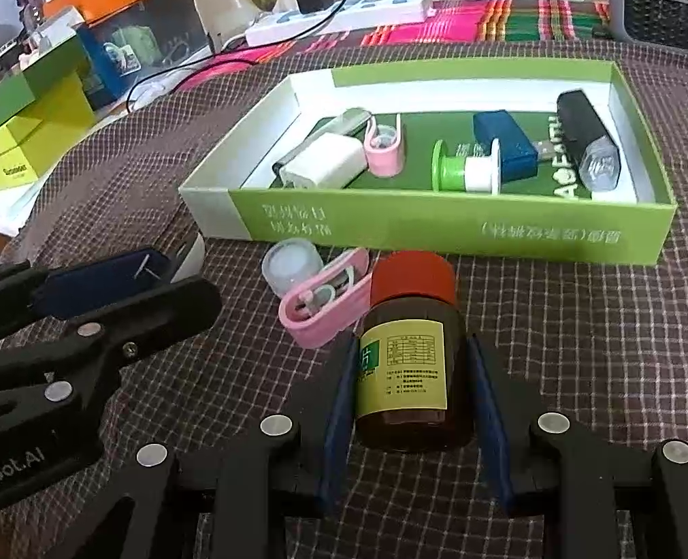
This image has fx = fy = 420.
- Which is further off, point (568, 80) or point (625, 149)? Use a full sentence.
- Given point (568, 80) and point (625, 149), the farther one from the lens is point (568, 80).
- What is the distance between the camera and point (644, 12) in inches? Use a full sentence.
- The camera sees point (644, 12) at a depth of 9.3 inches.
- Okay, point (243, 130) versus point (233, 377): which one's closer to the camera? Use a full sentence.
- For point (243, 130) versus point (233, 377), closer to the camera is point (233, 377).
- depth of point (672, 33)
(Unit: inches) Use a full sentence.
- The depth of point (672, 33) is 9.1 inches.
- how far between point (233, 377) and point (568, 80)
(Unit: inches) Use a full sentence.
- Going straight from point (233, 377) to point (568, 80) covers 10.3 inches.
- what depth is point (506, 321) at
(Unit: inches) Use a full sentence.
- Point (506, 321) has a depth from the camera of 6.1 inches.
- Could you tell me how far apart point (625, 149) and point (644, 12) really are in inches? Use a full sentence.
- The estimated distance from point (644, 12) to point (625, 149) is 7.5 inches.
